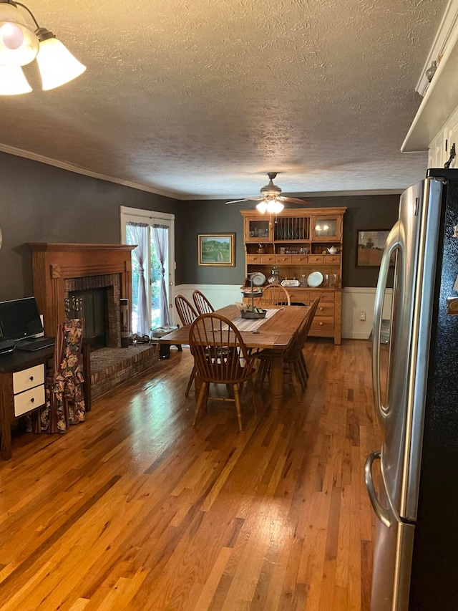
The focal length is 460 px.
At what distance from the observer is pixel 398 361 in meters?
1.40

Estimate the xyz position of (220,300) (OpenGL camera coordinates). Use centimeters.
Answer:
(-16, 9, -826)

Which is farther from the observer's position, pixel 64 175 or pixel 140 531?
pixel 64 175

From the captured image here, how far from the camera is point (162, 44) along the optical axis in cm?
201

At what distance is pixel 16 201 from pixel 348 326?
538 cm

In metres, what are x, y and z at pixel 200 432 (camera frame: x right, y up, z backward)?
(-0.23, -1.02, -3.74)

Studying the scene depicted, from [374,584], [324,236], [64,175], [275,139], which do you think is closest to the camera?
[374,584]

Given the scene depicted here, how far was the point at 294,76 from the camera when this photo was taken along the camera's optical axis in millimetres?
2361

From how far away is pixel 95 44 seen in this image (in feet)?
6.62

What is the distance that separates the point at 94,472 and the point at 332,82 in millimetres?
2753

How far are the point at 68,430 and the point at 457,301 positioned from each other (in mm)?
3319

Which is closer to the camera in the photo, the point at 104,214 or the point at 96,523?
the point at 96,523

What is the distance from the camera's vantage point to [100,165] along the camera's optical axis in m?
4.96

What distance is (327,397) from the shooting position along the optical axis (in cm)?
464

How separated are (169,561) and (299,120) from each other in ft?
9.10

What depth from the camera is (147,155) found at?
4414 mm

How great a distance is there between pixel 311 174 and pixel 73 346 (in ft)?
11.1

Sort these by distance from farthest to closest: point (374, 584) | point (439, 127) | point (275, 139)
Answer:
point (275, 139), point (439, 127), point (374, 584)

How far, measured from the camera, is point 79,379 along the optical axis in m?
3.95

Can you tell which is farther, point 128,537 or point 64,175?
point 64,175

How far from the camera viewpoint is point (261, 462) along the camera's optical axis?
10.6 feet

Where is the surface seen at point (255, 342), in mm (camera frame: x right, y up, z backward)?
(213, -298, -3797)

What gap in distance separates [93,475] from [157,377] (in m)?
2.34
